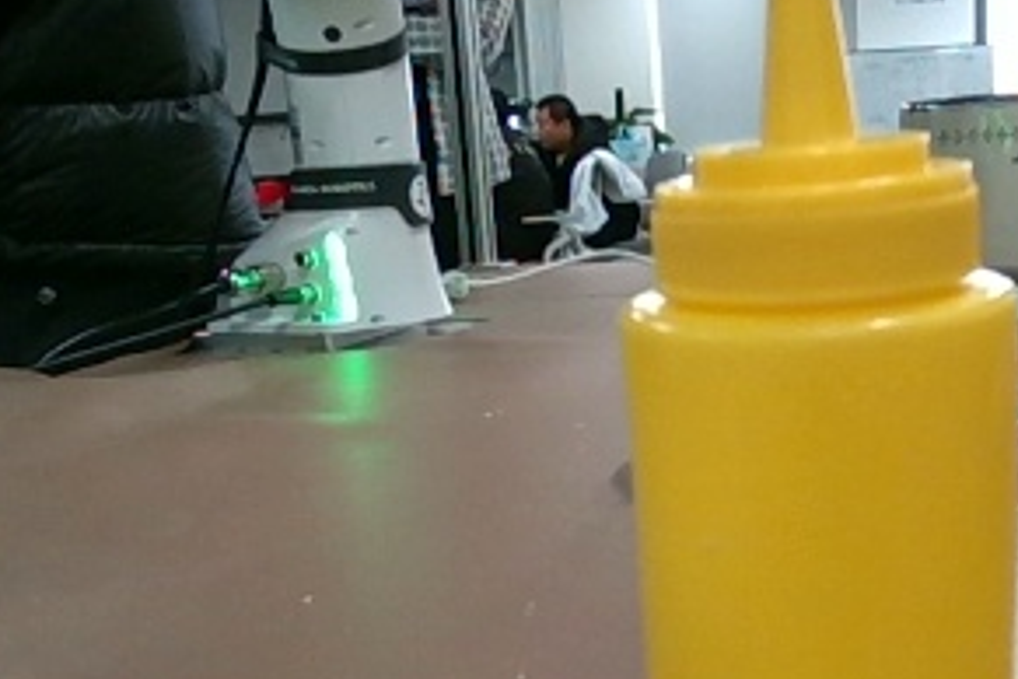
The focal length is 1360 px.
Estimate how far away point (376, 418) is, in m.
0.82
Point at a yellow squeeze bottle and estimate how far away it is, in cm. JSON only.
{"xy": [823, 348], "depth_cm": 14.4}
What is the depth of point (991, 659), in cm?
16.6
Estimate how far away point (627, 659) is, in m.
0.42
